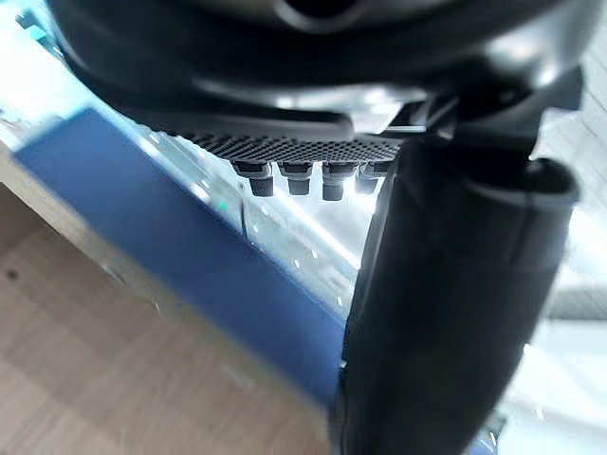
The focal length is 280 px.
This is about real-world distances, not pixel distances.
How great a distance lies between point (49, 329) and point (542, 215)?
0.610m

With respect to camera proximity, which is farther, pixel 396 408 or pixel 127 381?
pixel 127 381

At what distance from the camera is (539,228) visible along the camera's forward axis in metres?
0.042

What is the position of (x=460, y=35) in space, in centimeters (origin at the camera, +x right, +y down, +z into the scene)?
(1.9, -2.7, 3.8)

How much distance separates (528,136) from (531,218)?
1.5 cm

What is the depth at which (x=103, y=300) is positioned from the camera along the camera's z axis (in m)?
0.464

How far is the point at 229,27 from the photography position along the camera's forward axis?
4.0 centimetres

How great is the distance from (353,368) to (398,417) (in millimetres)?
13

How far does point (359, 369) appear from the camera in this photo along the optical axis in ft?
0.212

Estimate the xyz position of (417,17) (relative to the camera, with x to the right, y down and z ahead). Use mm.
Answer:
(13, -29, 37)

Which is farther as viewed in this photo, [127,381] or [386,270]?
[127,381]

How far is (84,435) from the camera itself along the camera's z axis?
419 millimetres

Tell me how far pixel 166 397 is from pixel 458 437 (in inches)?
21.22

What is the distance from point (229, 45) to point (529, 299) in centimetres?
6.0

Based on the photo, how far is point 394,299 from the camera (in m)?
0.055

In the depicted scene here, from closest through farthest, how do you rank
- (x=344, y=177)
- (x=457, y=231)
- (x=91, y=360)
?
(x=457, y=231), (x=344, y=177), (x=91, y=360)

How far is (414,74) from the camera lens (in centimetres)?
4.2

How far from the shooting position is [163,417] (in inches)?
18.03

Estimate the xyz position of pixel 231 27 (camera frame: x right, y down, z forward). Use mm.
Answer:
(-12, -30, 40)

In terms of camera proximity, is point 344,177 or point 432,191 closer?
point 432,191

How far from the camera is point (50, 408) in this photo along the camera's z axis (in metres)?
0.413

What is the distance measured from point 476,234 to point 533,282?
1.2 cm

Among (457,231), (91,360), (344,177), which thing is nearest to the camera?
(457,231)
